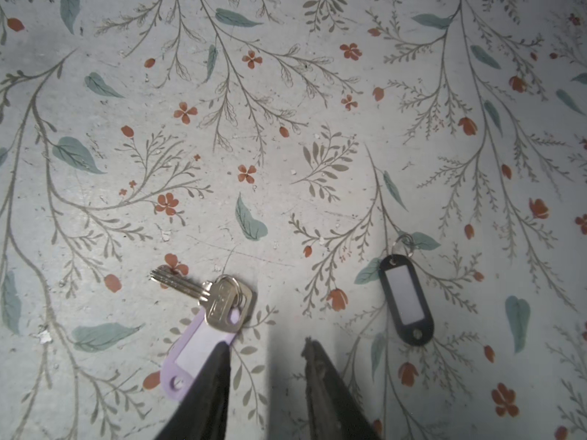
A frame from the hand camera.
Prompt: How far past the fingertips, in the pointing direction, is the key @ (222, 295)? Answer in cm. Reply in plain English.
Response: About 3.6 cm.

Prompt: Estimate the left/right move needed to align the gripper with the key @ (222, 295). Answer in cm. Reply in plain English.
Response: 2.3 cm to the left, more or less.

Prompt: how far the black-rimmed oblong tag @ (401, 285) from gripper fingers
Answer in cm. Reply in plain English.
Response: Approximately 9.5 cm.

